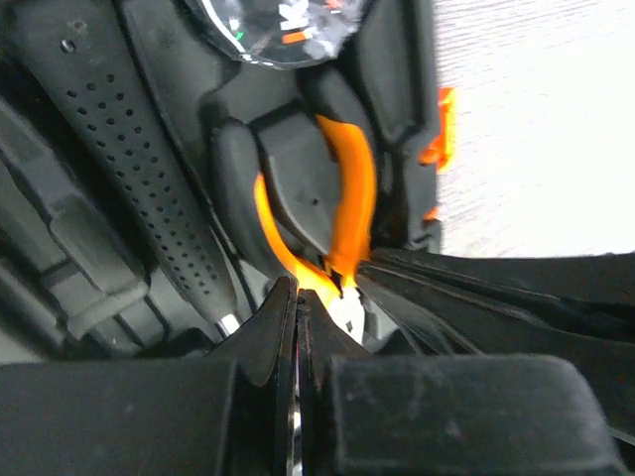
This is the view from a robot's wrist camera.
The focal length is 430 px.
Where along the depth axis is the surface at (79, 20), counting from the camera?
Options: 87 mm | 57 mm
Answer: 87 mm
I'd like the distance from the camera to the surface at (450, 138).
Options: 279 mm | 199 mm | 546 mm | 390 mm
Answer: 199 mm
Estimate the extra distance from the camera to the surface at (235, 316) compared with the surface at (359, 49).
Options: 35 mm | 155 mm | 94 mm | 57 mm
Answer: 35 mm
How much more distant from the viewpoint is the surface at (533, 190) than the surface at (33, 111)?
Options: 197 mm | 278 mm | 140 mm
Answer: 197 mm
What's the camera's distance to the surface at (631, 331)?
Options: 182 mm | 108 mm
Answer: 108 mm
